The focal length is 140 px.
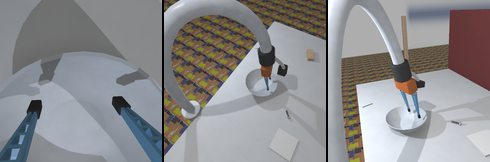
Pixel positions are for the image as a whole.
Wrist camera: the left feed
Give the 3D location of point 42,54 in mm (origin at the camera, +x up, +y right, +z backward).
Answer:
(27, -40, -135)

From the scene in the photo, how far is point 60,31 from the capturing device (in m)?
0.135

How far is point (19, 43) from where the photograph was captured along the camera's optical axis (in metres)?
0.129

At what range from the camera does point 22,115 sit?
127 mm

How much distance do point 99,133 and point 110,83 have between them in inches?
2.50

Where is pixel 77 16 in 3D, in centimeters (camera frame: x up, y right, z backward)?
(6.4, -0.4, -13.5)

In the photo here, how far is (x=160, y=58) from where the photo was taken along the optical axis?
15.8 cm

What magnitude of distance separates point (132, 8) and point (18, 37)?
119 millimetres

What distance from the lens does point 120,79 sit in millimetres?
123

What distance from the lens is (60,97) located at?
140mm

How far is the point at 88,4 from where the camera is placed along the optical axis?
0.444 feet

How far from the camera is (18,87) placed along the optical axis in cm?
10.3

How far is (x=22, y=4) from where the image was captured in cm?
12.4

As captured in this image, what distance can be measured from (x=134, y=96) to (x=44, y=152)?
11.3 centimetres

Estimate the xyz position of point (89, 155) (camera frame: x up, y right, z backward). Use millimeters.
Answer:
(-87, 10, -158)
